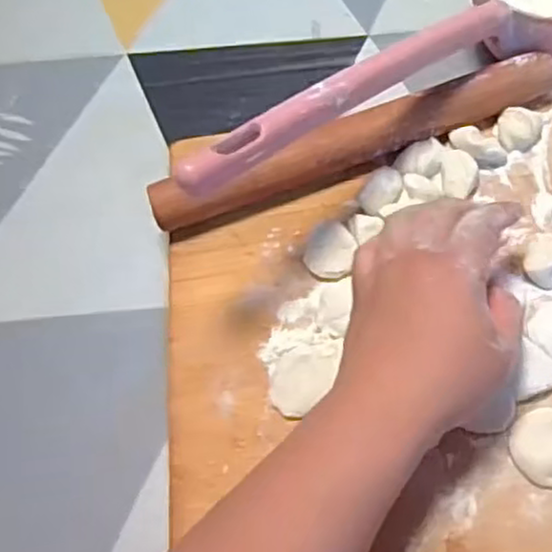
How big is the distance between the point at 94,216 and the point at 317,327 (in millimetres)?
193

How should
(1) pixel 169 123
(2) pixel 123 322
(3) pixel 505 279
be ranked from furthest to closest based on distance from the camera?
(1) pixel 169 123
(2) pixel 123 322
(3) pixel 505 279

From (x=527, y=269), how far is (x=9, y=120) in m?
0.40

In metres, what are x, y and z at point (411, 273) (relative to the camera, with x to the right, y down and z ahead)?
(0.064, -0.001, 0.326)

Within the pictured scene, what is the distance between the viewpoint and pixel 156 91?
1.822 feet

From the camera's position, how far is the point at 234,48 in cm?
57.0

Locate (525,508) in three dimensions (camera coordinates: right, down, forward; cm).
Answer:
(12.3, 11.5, 33.7)

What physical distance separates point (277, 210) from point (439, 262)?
0.504ft

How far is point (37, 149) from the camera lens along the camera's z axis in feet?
1.79

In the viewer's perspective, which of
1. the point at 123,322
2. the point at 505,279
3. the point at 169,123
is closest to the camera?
the point at 505,279

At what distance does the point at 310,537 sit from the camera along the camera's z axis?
278 millimetres

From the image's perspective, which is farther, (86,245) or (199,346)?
(86,245)

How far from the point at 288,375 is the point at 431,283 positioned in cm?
11.2

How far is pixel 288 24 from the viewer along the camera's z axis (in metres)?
0.57

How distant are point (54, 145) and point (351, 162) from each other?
0.23 m

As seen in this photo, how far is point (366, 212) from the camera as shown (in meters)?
0.43

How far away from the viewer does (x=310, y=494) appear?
29.1 centimetres

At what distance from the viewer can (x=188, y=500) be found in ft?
1.23

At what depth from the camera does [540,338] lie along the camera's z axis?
1.202ft

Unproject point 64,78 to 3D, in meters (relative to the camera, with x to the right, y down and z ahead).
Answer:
(-0.158, -0.153, 0.585)

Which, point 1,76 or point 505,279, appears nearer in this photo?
point 505,279

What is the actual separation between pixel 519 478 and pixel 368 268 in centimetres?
13.1

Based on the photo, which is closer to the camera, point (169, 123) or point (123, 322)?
point (123, 322)
